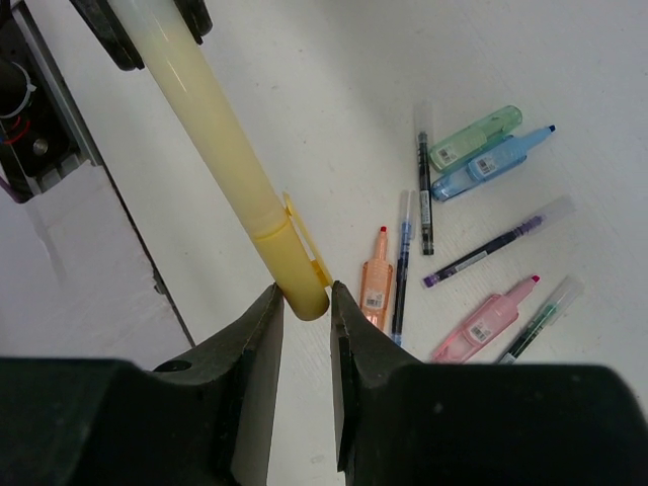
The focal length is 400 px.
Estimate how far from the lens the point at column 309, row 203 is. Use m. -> I'd estimate 0.386 m.
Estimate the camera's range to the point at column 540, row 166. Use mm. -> The point at column 540, row 166 sits about 346 mm away.
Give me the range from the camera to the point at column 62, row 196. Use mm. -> 445 mm, roughly.
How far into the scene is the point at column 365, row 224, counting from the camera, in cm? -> Approximately 37.4 cm.
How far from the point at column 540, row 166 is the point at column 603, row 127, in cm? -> ~6.1 cm
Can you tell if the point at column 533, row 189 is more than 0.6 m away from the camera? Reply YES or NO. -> NO
